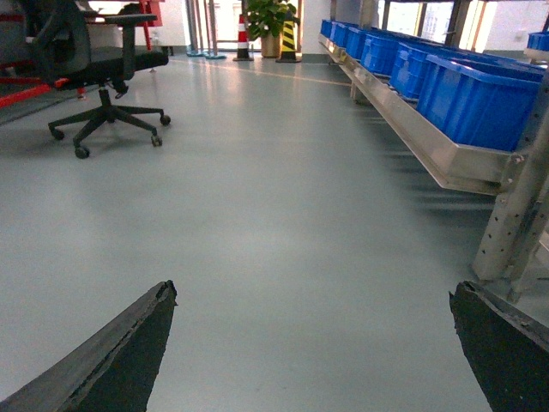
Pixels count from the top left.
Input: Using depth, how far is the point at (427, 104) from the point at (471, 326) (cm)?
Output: About 105.1 centimeters
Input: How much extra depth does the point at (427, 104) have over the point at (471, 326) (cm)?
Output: About 91.3 centimeters
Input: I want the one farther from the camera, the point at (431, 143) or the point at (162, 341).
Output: The point at (431, 143)
